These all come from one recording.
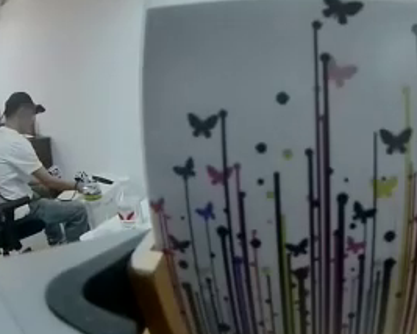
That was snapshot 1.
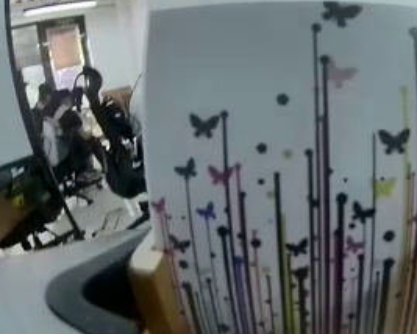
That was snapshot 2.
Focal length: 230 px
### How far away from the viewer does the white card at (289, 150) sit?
0.07 metres

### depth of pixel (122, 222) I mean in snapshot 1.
0.77 metres

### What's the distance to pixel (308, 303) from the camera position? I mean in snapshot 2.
0.08 metres

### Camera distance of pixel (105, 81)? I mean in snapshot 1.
2.14 metres

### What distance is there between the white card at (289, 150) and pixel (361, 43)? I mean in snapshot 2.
0.04 metres

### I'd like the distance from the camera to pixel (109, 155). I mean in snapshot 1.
2.26 metres

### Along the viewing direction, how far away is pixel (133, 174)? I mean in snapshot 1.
2.18 metres

